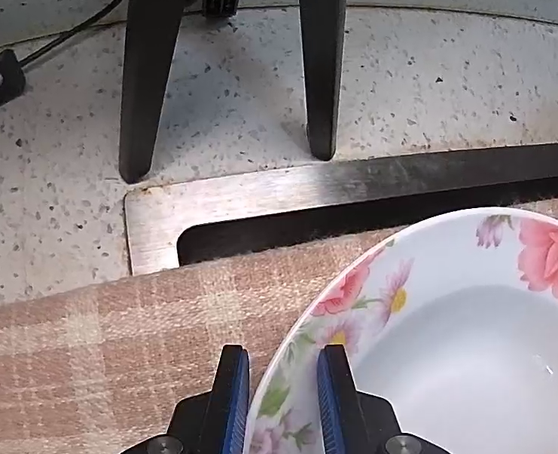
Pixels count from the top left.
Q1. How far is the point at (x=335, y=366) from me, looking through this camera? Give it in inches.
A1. The distance from the camera to the point at (x=335, y=366) comes out to 4.3 inches.

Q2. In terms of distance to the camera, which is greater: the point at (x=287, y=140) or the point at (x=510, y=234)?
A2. Of the point at (x=287, y=140) and the point at (x=510, y=234), the camera is farther from the point at (x=287, y=140).

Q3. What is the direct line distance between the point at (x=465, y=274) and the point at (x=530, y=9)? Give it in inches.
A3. Taking depth into account, the point at (x=465, y=274) and the point at (x=530, y=9) are 8.6 inches apart.

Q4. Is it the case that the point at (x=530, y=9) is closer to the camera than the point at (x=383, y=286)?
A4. no

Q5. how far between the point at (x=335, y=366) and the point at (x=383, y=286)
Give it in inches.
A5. The point at (x=383, y=286) lies at a distance from the point at (x=335, y=366) of about 1.4 inches.

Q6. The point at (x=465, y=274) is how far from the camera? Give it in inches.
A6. The estimated depth of the point at (x=465, y=274) from the camera is 5.6 inches.

